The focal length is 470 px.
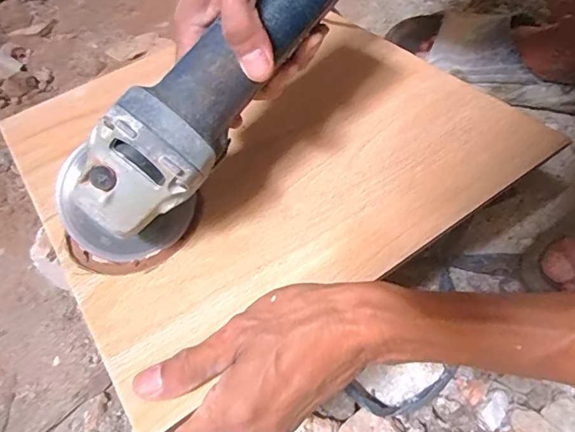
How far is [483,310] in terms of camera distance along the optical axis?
0.250 meters

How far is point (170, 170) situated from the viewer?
0.278 metres

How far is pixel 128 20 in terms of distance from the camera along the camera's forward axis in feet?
2.524

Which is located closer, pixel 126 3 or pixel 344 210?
pixel 344 210

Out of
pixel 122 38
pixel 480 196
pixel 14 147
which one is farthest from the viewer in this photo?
pixel 122 38

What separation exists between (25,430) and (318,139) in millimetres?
338

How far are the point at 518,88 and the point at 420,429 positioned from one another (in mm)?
404

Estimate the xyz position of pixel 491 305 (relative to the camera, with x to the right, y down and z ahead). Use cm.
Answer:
(10.9, 4.7, 25.2)

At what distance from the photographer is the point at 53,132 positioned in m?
0.476

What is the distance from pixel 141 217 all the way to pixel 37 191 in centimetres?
17.8

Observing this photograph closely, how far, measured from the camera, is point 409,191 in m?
0.371

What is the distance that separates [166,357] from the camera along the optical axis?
0.993 feet

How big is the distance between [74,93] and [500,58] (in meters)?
0.486

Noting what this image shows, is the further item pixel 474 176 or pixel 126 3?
pixel 126 3

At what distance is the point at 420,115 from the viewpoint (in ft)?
1.408

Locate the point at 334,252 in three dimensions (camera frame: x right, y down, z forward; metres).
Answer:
(0.034, 0.027, 0.341)

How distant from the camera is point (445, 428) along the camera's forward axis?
0.366 metres

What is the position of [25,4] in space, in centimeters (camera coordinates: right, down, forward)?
(-47.3, -38.2, 82.9)

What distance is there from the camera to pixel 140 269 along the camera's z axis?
0.351 m

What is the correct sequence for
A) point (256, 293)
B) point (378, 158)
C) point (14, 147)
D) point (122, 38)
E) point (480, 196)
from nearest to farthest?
point (256, 293)
point (480, 196)
point (378, 158)
point (14, 147)
point (122, 38)

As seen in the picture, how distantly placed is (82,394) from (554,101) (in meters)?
0.583

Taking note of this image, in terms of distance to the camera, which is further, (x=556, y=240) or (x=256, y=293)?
(x=556, y=240)

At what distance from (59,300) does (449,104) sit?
0.412 meters
